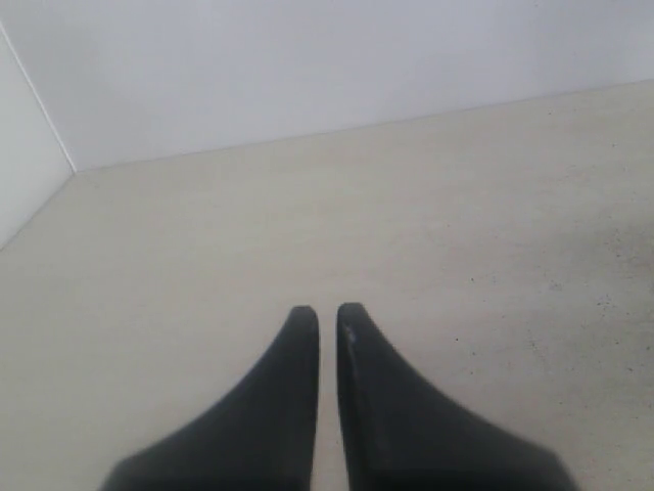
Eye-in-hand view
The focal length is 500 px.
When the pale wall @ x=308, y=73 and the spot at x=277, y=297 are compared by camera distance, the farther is the pale wall @ x=308, y=73.
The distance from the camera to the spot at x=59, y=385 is 356 mm.
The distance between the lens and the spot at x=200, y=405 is 323 mm.
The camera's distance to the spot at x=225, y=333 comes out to 373 mm.
